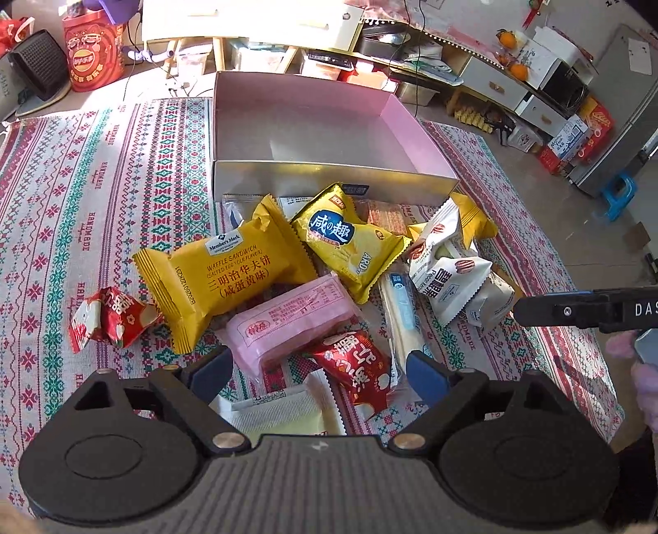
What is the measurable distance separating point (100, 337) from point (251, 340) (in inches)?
3.94

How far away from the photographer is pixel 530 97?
3.677 ft

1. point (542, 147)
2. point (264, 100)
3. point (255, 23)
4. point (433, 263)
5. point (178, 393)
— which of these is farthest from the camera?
point (542, 147)

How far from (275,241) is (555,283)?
1.277 feet

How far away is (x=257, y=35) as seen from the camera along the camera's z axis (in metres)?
0.80

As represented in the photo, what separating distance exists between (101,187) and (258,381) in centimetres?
22.9

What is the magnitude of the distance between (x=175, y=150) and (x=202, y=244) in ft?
0.54

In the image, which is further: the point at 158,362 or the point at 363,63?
the point at 363,63

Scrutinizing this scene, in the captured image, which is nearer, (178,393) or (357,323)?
(178,393)

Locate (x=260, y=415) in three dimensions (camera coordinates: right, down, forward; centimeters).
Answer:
(-3.4, 7.7, 16.4)

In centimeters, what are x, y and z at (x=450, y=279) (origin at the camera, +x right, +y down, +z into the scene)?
(9.3, -0.2, 20.6)

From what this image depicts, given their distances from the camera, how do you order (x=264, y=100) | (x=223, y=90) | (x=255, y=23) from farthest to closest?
(x=255, y=23) > (x=264, y=100) > (x=223, y=90)

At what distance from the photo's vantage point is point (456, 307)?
225 millimetres

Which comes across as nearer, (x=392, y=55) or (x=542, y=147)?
(x=392, y=55)

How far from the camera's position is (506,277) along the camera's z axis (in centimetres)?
28.8

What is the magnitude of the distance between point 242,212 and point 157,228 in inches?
2.86

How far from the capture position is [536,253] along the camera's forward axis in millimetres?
357

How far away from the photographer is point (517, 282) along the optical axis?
30.7 centimetres

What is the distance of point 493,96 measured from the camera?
1.16m

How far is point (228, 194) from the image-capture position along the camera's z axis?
0.24 meters

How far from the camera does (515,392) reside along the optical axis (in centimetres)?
7.5

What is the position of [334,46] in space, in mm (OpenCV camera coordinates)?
(56, -877, 897)

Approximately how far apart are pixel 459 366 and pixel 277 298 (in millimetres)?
159
